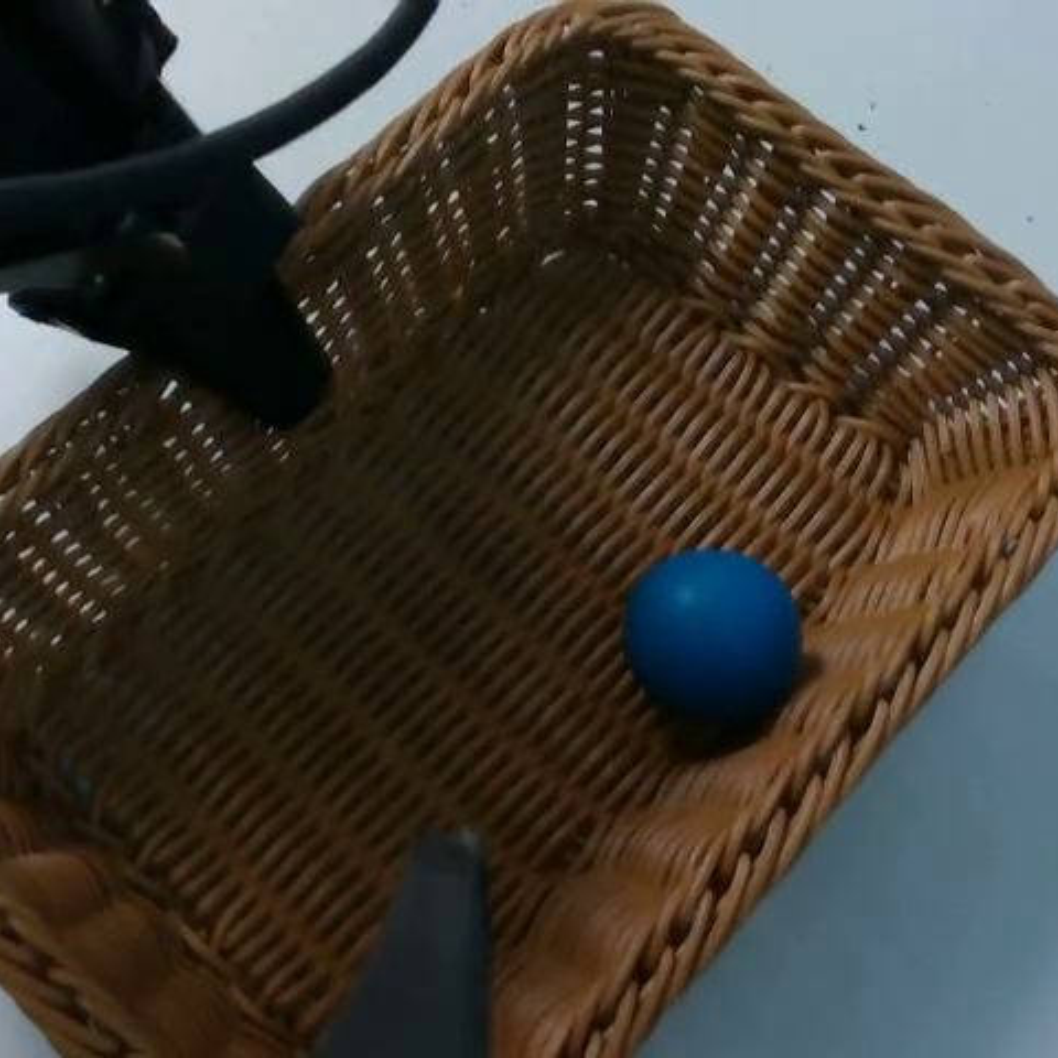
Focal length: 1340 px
<question>Judging by the image, how wide do you think the blue ball located at (708, 616) is (centimetres)?</question>
<answer>4.4 cm wide.</answer>
<question>Depth estimate for the blue ball located at (708, 616), please. (in centimetres)</question>
<answer>About 33.6 cm from the camera.</answer>
<question>What is the distance between the camera and the basket located at (150, 706) (centimetres)?</question>
<answer>It's 37.0 cm away.</answer>
